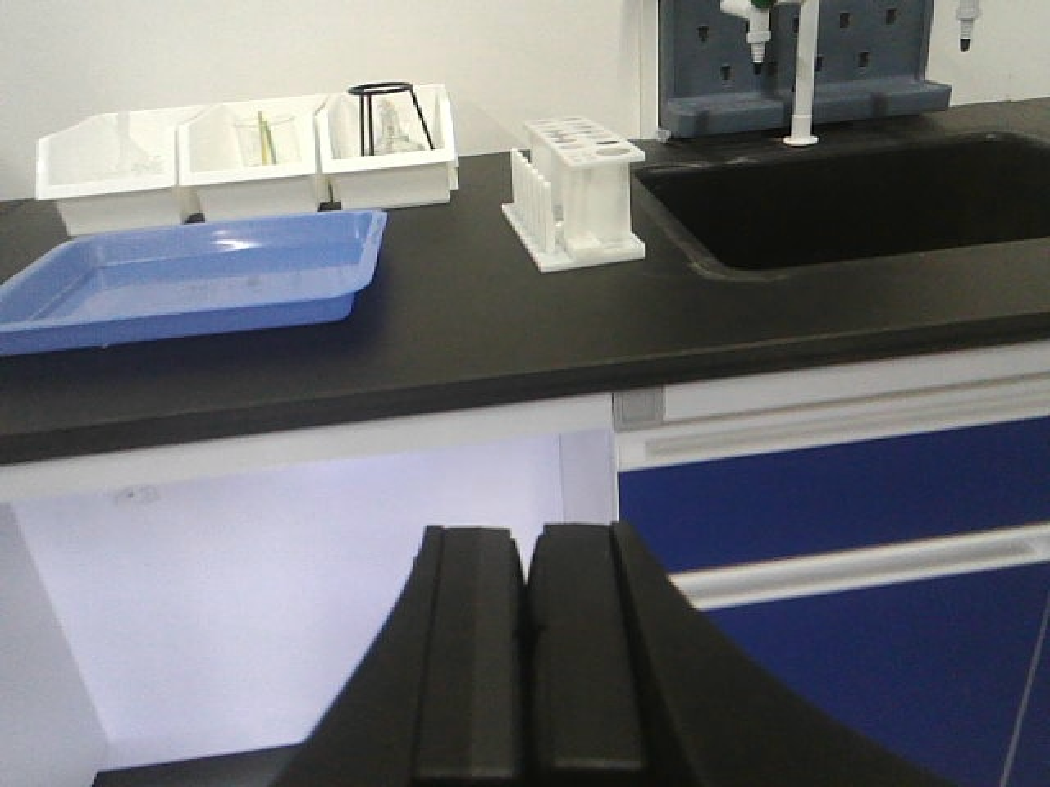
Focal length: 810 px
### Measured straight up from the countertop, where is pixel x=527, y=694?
19 centimeters.

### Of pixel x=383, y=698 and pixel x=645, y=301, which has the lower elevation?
Pixel x=645, y=301.

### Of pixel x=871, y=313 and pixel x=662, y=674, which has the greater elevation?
Pixel x=662, y=674.

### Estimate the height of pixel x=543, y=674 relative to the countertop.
19 centimeters.

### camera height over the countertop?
26 centimeters.

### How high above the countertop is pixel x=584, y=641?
19 centimeters.

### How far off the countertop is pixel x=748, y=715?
19 centimeters.

